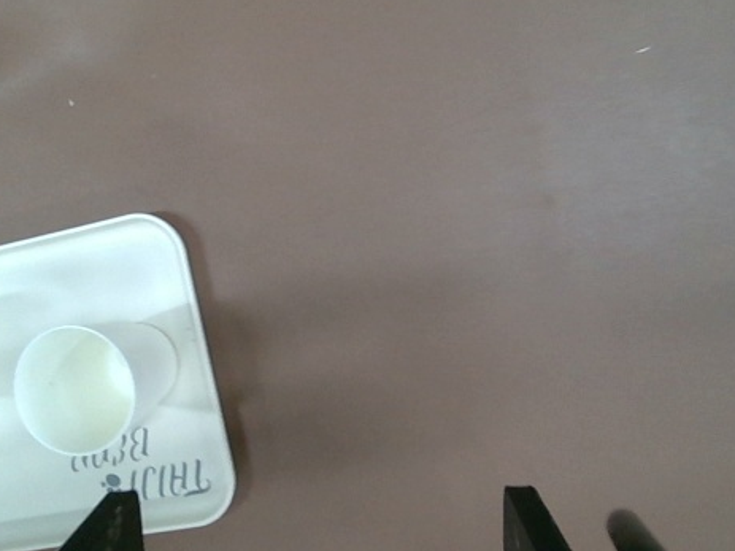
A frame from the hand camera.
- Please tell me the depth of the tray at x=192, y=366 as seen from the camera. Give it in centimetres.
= 42.4
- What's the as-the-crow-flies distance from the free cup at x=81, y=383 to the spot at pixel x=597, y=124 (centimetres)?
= 37.2
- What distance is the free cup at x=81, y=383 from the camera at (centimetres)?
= 40.1
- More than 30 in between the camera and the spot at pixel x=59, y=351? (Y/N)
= N
